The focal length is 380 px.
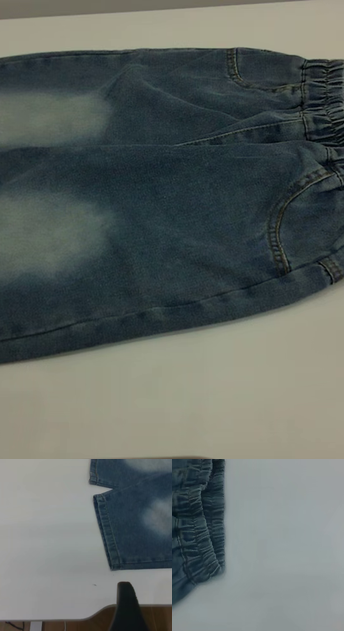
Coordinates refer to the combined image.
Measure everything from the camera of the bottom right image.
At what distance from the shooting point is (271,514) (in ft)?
1.78

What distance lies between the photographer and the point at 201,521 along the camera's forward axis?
52.7 cm

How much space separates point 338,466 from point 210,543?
9.16 inches

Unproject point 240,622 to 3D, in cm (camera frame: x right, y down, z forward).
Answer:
(-2.1, 9.1, 44.1)

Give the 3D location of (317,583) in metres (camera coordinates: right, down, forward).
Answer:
(0.073, 0.048, 0.470)

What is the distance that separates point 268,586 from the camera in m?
0.47

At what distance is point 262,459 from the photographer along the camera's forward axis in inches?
24.10

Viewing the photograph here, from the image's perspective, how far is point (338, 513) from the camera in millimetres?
537

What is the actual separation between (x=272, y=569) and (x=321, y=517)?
0.11 m

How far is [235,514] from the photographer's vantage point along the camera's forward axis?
54.5 cm

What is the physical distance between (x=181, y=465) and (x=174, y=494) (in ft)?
0.23

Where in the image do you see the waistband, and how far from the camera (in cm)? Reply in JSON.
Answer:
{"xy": [202, 520], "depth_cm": 52.9}

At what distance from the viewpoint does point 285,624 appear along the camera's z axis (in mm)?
438

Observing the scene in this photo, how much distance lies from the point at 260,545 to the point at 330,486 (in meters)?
0.14

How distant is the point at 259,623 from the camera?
439mm
